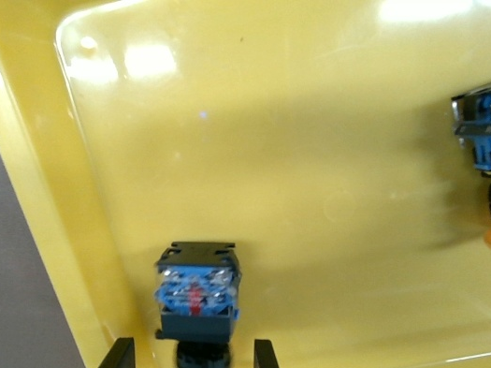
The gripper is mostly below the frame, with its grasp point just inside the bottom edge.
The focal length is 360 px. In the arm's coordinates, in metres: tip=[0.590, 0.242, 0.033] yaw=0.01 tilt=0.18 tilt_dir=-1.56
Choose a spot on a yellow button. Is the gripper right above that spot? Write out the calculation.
Yellow button: at (197, 310)
Spot straight below the gripper: (197, 347)
Gap right in the picture ≈ 0.000 m
Gap up in the picture ≈ 0.020 m
Picture right, in the arm's axes = (cos(yaw), sin(yaw)) = (cos(0.01), sin(0.01)) = (1.000, 0.010)
Picture up, in the arm's axes = (-sin(yaw), cos(yaw)) = (-0.010, 1.000)
Move = gap right × picture right + gap up × picture up = 0.000 × (1.000, 0.010) + 0.020 × (-0.010, 1.000) = (0.000, 0.020) m
Goal = tip + move = (0.590, 0.242) + (0.000, 0.020) = (0.590, 0.262) m
Length of the move = √(0.000² + 0.020²) = 0.02000 m
Lined up (within 0.02 m)? 0.02000 ≥ 0.02, so no
